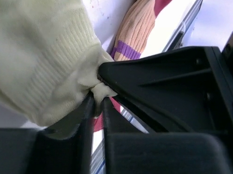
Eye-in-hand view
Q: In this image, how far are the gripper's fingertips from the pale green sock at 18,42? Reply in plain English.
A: From the fingertips, the distance to the pale green sock at 18,42 comes to 7.6 centimetres.
